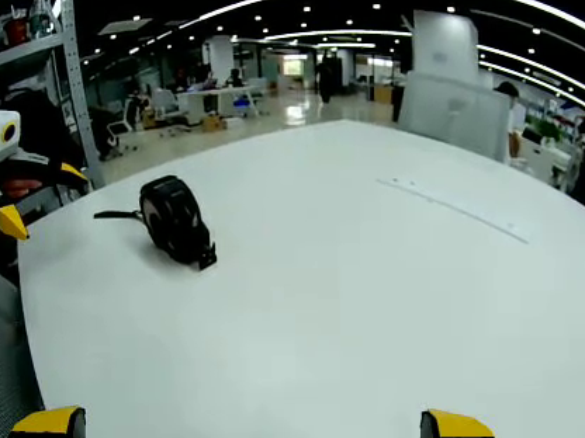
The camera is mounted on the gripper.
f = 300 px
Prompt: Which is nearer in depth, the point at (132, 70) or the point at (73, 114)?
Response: The point at (73, 114)

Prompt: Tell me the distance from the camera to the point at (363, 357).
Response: 0.205 metres

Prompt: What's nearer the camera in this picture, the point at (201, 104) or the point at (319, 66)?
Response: The point at (201, 104)

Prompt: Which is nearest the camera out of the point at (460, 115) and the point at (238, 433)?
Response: The point at (238, 433)

